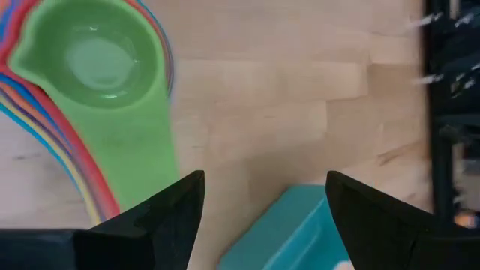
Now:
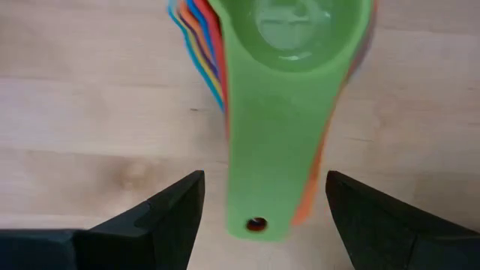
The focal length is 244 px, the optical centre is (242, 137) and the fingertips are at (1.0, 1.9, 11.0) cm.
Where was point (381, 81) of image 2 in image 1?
[197, 99]
